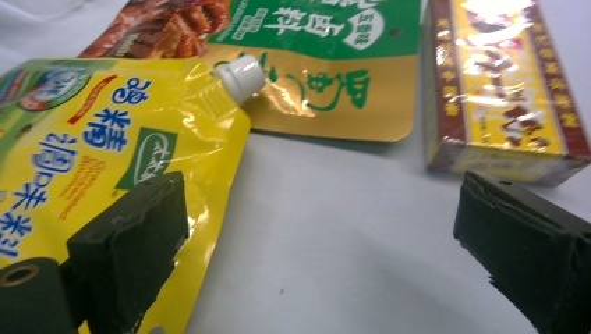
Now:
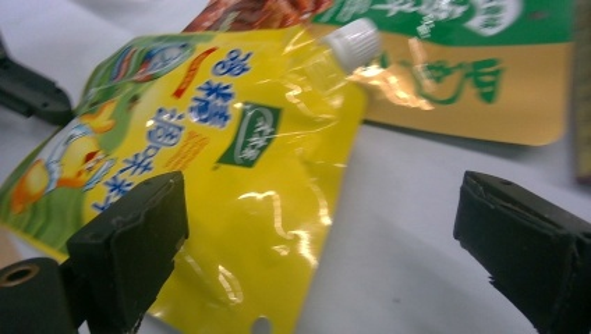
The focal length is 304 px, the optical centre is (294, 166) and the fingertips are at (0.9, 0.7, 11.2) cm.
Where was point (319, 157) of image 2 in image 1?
[210, 178]
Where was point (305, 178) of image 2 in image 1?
[198, 198]
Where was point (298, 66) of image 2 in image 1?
[193, 95]
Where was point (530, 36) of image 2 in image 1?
[390, 50]
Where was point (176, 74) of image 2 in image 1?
[74, 103]
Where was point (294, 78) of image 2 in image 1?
[189, 106]
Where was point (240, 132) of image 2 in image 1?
[137, 157]
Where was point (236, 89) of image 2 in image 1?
[132, 116]
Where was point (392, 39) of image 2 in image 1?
[280, 55]
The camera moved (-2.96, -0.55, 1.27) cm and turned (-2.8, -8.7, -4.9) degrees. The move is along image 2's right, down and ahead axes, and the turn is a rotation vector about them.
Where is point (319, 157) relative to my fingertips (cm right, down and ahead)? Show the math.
Same point in image 1: (210, 178)
Lens distortion: small
Without the rotation = (210, 178) rotated by (2.8, 8.7, 4.9) degrees = (258, 158)
Parallax in x = 258 - 319 = -61 px
Pixels from centre = 258 - 294 = -36 px
Depth = (focal length × move right - pixels from centre × move ahead) / parallax = (304 × (-2.96) - (-36) × 1.27) / (-61) = (-899.84 - (-45.72)) / (-61) = -854.12 / (-61) = 14.0 cm
Right of the camera = (x - centre x) × depth / focal length = (319 - 294) × 14.0 / 304 = 1.2 cm
Down from the camera = (y - centre y) × depth / focal length = (157 - 166) × 14.0 / 304 = -0.4 cm
Offset = (right, down, depth) - fingertips = (1.2, -0.4, 14.0) - (0.9, 0.7, 11.2) = (0.3, -1.1, 2.8) cm
Is that point where the fingertips would close? no
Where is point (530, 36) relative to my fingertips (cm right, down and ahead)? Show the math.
Same point in image 1: (390, 50)
Lens distortion: small
Without the rotation = (390, 50) rotated by (2.8, 8.7, 4.9) degrees = (458, 36)
Parallax in x = 458 - 530 = -72 px
Pixels from centre = 458 - 294 = 164 px
Depth = (focal length × move right - pixels from centre × move ahead) / parallax = (304 × (-2.96) - 164 × 1.27) / (-72) = (-899.84 - 208.28) / (-72) = -1108.12 / (-72) = 15.4 cm
Right of the camera ≈ 12.1 cm
Down from the camera ≈ -6.7 cm
Offset = (right, down, depth) - fingertips = (12.1, -6.7, 15.4) - (0.9, 0.7, 11.2) = (11.2, -7.4, 4.2) cm
Is that point where the fingertips would close? no
